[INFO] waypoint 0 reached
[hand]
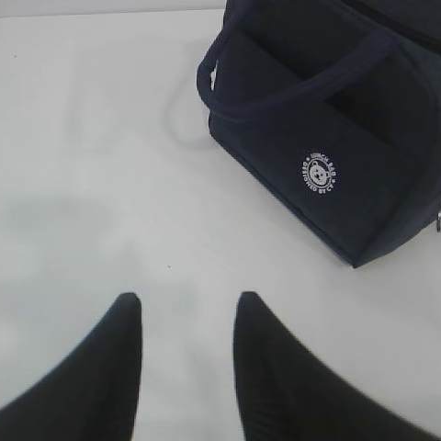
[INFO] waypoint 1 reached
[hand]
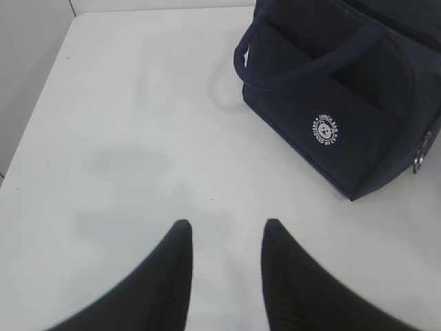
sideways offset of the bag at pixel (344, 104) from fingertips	Right: 12 cm
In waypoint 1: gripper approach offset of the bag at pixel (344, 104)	23 cm
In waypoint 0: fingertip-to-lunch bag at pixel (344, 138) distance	26 cm
